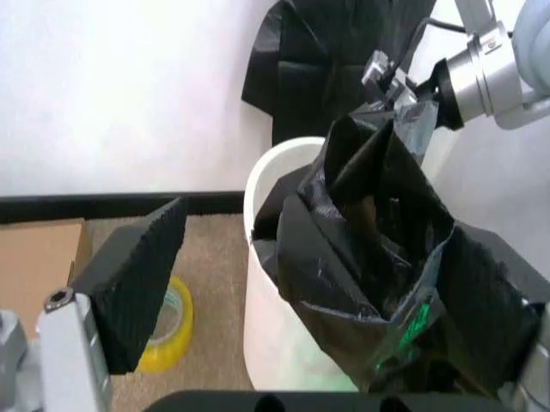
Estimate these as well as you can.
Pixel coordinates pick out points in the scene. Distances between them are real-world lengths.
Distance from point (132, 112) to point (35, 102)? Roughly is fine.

0.13 m

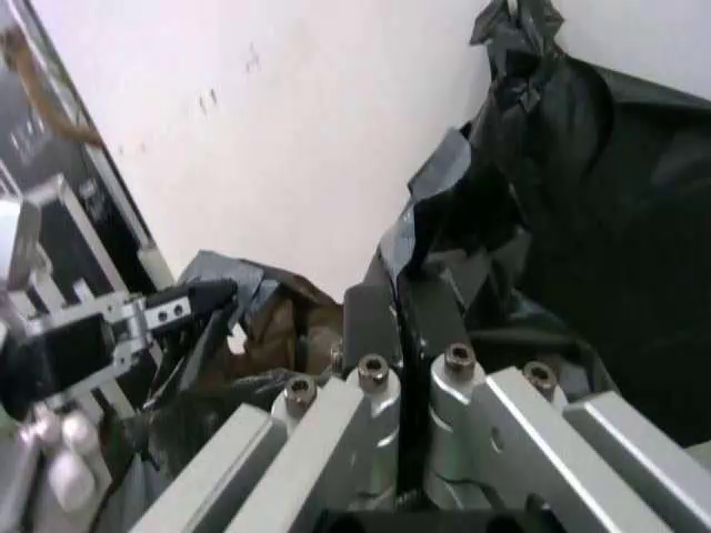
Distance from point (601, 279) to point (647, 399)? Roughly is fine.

0.11 m

